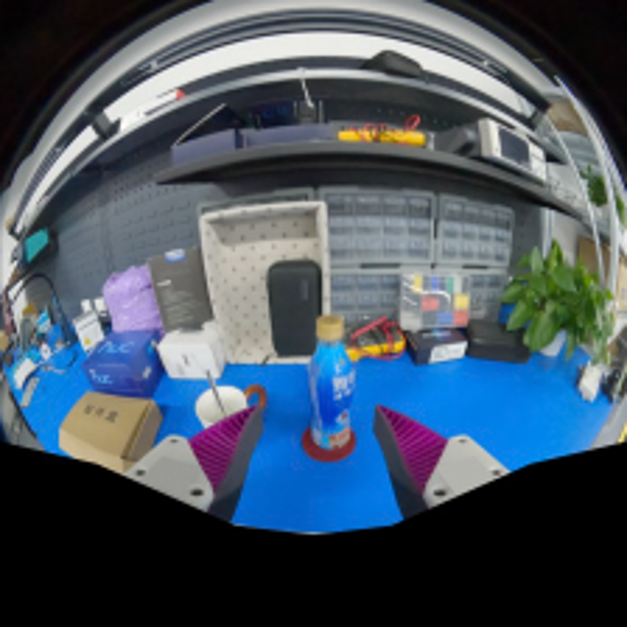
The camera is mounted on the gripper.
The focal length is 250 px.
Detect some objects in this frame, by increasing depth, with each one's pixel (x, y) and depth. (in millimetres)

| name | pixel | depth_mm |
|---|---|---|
| blue bottle | [331, 373] | 280 |
| white mug | [208, 412] | 339 |
| red coaster | [312, 449] | 346 |
| blue box | [130, 365] | 389 |
| black case | [485, 340] | 483 |
| black case | [295, 289] | 485 |
| white box | [191, 354] | 488 |
| purple bag | [130, 300] | 503 |
| dark gray box | [177, 275] | 503 |

